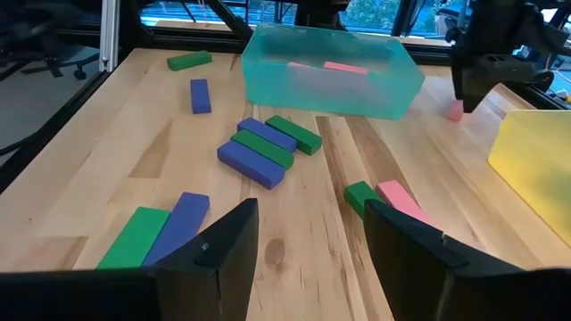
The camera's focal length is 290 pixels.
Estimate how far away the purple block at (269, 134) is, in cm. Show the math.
Physical size ≈ 7.6 cm
Edge pixels: (240, 122), (296, 145)
Size in pixels = √((296 - 240)² + (145 - 122)²) = 61 px
Distance from the camera = focal length × physical size / size in pixels = 290 × 7.6 / 61 = 36.1 cm
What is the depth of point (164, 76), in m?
0.471
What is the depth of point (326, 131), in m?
0.392
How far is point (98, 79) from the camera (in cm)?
44.3
